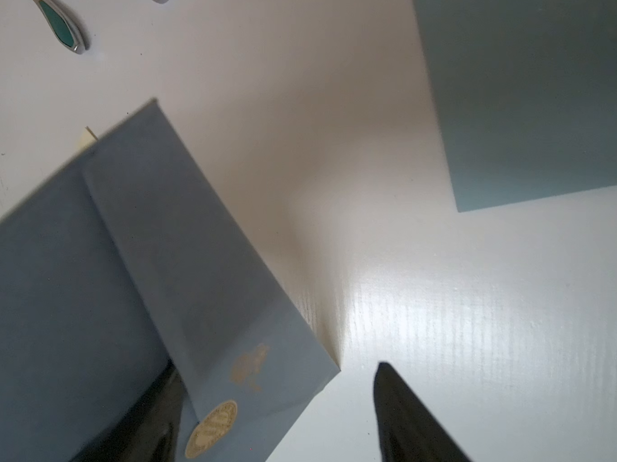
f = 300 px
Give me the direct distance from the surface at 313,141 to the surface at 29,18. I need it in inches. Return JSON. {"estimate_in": 13.4}
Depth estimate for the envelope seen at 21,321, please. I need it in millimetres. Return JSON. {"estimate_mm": 65}
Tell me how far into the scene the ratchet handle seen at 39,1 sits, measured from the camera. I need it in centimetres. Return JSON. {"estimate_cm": 25.6}
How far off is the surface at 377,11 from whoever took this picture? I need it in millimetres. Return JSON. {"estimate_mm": 178}
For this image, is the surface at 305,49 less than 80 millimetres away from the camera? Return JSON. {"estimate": false}
